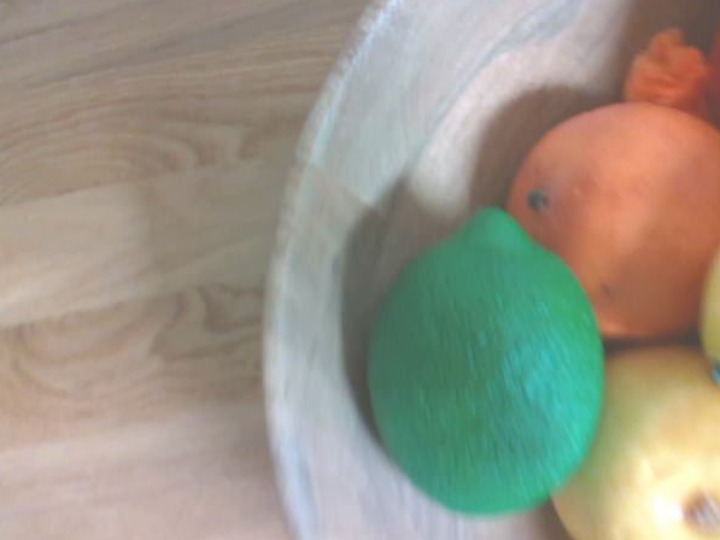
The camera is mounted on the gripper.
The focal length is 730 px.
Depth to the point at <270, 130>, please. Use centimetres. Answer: That's 31.6 centimetres.
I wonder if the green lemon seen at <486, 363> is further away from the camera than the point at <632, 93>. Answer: No
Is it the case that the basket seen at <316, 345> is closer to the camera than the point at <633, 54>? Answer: Yes
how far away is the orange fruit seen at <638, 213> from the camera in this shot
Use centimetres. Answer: It's roughly 21.2 centimetres from the lens.
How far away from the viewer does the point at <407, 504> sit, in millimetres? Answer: The point at <407, 504> sits about 226 millimetres away.
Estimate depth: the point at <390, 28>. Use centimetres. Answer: Looks like 20.3 centimetres.
